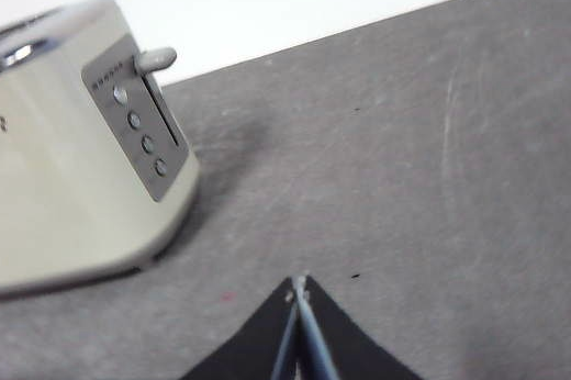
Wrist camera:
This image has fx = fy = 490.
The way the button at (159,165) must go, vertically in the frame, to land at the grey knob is up.
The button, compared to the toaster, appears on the right side in the image.
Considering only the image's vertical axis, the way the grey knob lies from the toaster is up.
